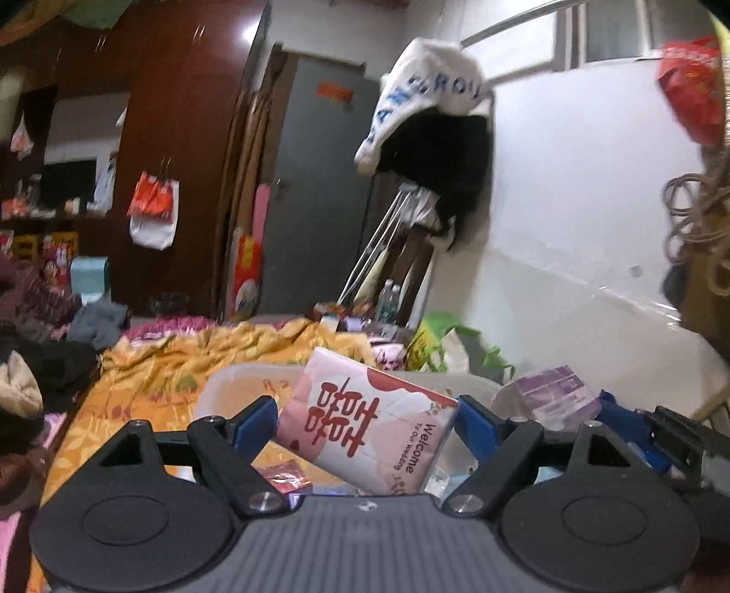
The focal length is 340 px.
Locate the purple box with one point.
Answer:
[554, 394]

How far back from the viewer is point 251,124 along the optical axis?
6.722ft

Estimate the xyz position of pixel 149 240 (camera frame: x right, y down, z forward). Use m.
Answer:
(-1.352, -0.525, 1.787)

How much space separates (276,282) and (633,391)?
2.349 m

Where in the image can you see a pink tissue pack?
(369, 431)

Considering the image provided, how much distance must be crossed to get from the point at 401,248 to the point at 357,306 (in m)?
0.380

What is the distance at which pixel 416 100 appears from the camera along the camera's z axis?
0.925 metres

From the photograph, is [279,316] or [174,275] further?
[279,316]

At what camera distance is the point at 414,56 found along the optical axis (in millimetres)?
904

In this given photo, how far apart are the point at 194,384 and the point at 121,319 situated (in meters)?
0.549

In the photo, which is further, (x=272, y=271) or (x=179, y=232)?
(x=272, y=271)

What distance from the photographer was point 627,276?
1.995 feet

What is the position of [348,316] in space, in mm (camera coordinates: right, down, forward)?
(-77, -37, 1636)

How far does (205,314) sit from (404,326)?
4.502ft

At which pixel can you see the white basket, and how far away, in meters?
(229,382), 0.264 meters

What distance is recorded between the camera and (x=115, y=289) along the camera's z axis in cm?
185.7

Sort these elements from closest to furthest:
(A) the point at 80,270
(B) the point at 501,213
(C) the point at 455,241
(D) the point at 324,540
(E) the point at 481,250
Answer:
1. (D) the point at 324,540
2. (B) the point at 501,213
3. (E) the point at 481,250
4. (C) the point at 455,241
5. (A) the point at 80,270

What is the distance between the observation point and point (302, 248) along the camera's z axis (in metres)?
2.475

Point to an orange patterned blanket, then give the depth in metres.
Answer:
(159,365), 0.844 metres

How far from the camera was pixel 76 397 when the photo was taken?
2.209 feet

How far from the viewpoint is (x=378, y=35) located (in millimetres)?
2062

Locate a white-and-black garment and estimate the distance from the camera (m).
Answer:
[432,137], 1.033 m
